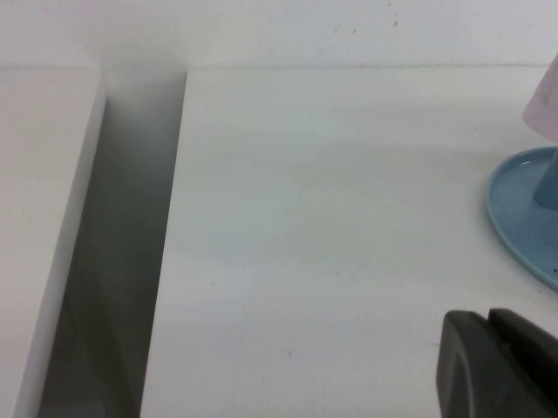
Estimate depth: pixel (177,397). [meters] ~0.273 meters
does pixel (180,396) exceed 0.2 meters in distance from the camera yep
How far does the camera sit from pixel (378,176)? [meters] ~0.419 meters
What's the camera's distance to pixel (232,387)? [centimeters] ~27.8 centimeters
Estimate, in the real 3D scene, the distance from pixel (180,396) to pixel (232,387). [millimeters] ~27 millimeters
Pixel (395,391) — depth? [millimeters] ~278 millimeters
